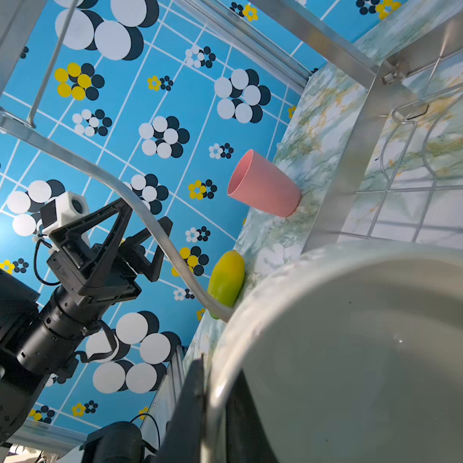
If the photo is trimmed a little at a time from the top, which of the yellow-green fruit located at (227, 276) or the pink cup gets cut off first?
the pink cup

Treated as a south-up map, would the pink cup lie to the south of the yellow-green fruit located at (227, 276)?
yes

